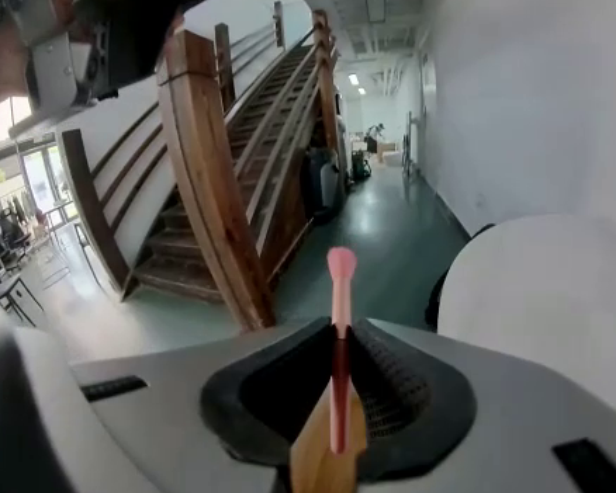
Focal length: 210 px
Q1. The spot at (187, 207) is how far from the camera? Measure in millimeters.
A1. Maybe 770 millimeters.

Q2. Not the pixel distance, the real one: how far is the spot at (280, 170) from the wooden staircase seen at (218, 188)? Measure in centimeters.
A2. That's roughly 95.6 centimeters.

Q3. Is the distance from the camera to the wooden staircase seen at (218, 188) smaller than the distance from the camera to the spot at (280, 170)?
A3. yes

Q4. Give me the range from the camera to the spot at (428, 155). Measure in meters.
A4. It's roughly 2.757 meters from the lens.

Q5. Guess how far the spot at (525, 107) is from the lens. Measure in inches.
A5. That's 19.9 inches.

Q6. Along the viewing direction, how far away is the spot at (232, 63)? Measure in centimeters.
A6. Its depth is about 272.9 centimeters.

